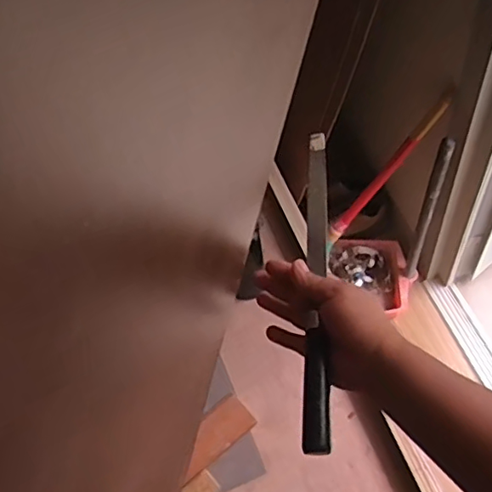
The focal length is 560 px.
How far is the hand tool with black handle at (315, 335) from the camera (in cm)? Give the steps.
Edge pixels: (317, 133), (315, 456)
Real span ≈ 30.2 cm
Span in the image = √((317 - 315)² + (456 - 133)²) = 323 px
Distance from the camera = focal length · real span / span in the image = 560 · 30.2 / 323 = 52.4 cm
